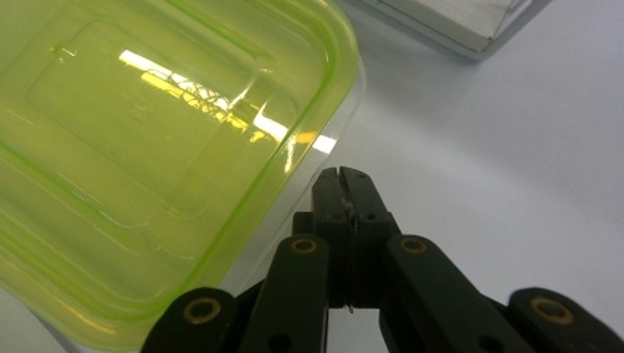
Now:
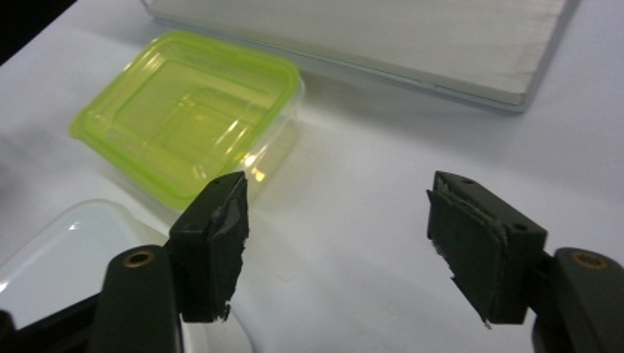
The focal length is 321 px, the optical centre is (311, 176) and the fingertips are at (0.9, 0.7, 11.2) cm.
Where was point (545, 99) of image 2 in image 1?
[507, 46]
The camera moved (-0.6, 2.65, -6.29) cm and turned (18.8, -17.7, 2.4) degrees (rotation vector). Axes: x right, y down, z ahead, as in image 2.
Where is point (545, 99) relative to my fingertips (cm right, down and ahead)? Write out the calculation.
Same point in image 1: (507, 46)
Lens distortion: small
With the camera's turn undone = (507, 46) rotated by (-18.8, 17.7, -2.4) degrees = (646, 128)
Shift in x = 646 - 545 = 101 px
Pixels from centre = 646 - 311 = 335 px
Depth = (focal length × move right - pixels from centre × move ahead) / shift = (321 × (-0.6) - 335 × (-6.29)) / 101 = (-192.6 - (-2107.15)) / 101 = 1914.55 / 101 = 19.0 cm
Right of the camera ≈ 14.0 cm
Down from the camera ≈ -4.6 cm
From the fingertips = (right, down, depth) - fingertips = (14.0, -4.6, 19.0) - (0.9, 0.7, 11.2) = (13.1, -5.3, 7.8) cm
Is that point where the fingertips would close? no
